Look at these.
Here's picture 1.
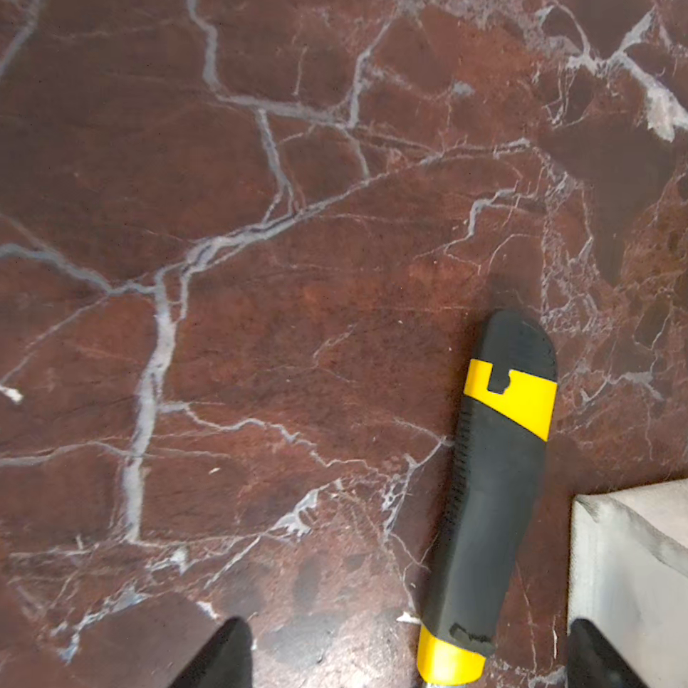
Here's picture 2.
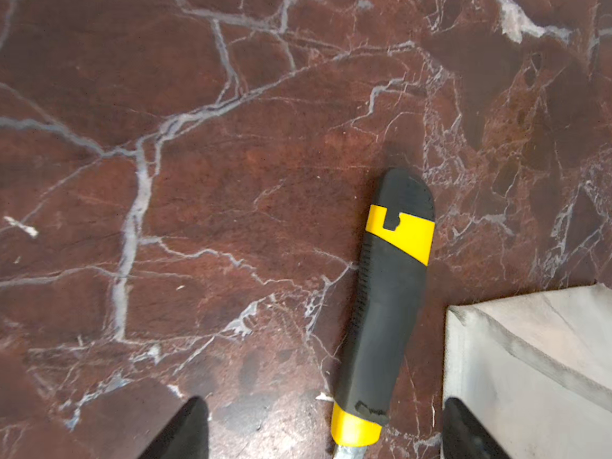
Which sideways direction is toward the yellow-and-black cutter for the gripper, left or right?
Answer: Right.
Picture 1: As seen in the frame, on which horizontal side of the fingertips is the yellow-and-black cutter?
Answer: Right.
